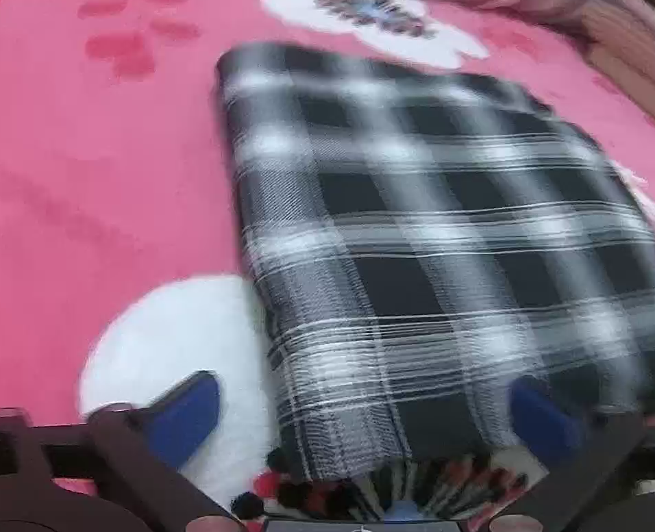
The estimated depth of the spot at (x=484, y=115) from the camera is 288 millimeters.
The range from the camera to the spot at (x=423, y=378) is 164 millimeters.
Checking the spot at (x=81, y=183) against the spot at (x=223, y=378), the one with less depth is the spot at (x=223, y=378).
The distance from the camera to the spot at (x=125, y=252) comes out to 193 millimeters.
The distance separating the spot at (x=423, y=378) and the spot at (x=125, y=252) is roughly 124 millimeters.
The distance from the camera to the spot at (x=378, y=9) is 519 millimeters.
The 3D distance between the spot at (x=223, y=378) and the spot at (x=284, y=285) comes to 39 millimeters.
